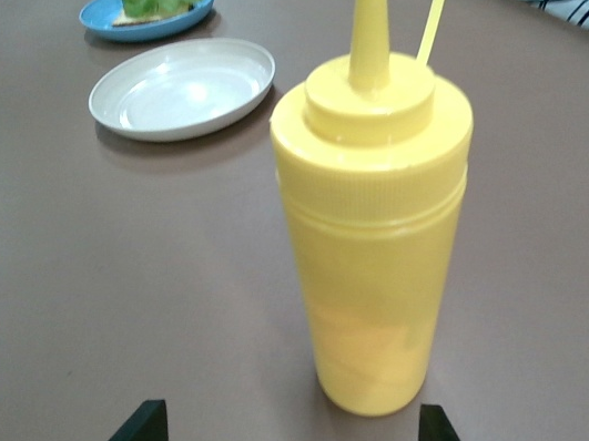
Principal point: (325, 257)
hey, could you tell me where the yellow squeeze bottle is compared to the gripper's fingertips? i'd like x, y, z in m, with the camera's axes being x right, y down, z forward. [0.023, -0.091, -0.054]
